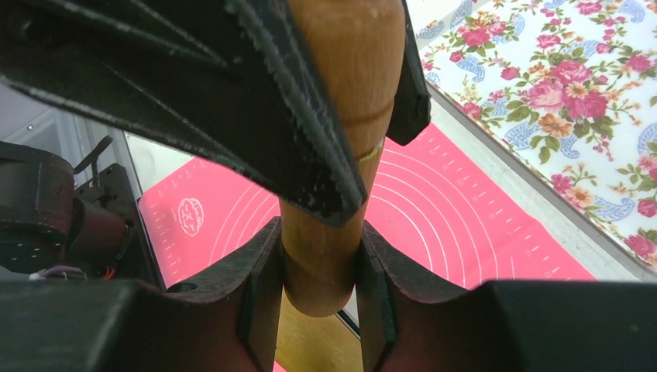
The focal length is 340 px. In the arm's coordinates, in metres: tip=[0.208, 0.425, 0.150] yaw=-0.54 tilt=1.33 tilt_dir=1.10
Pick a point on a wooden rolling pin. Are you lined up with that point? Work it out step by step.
Wooden rolling pin: at (352, 29)
Where the gripper would land, going straight down: (319, 226)
Gap right in the image ≈ 0.035 m
Gap up in the image ≈ 0.000 m
Image right, in the arm's axes = (cos(yaw), sin(yaw)) = (cos(-0.54), sin(-0.54)) = (0.858, -0.514)
Image up, in the arm's axes = (-sin(yaw), cos(yaw)) = (0.514, 0.858)
Move = gap right × image right + gap up × image up = 0.035 × (0.858, -0.514) + 0.000 × (0.514, 0.858) = (0.030, -0.018) m
Goal = tip + move = (0.208, 0.425) + (0.030, -0.018) = (0.238, 0.407) m
Distance to move = √(0.030² + (-0.018)²) = 0.035 m
Lined up (within 0.02 m)? 0.035 ≥ 0.02, so no
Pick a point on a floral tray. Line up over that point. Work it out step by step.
Floral tray: at (544, 65)
Where the gripper would land, going straight down: (319, 226)
Gap right in the image ≈ 0.174 m
Gap up in the image ≈ 0.186 m
Image right, in the arm's axes = (cos(yaw), sin(yaw)) = (cos(-0.54), sin(-0.54)) = (0.858, -0.514)
Image up, in the arm's axes = (-sin(yaw), cos(yaw)) = (0.514, 0.858)
Move = gap right × image right + gap up × image up = 0.174 × (0.858, -0.514) + 0.186 × (0.514, 0.858) = (0.245, 0.070) m
Goal = tip + move = (0.208, 0.425) + (0.245, 0.070) = (0.453, 0.495) m
Distance to move = √(0.245² + 0.070²) = 0.255 m
Lined up already (within 0.02 m)? 0.255 ≥ 0.02, so no
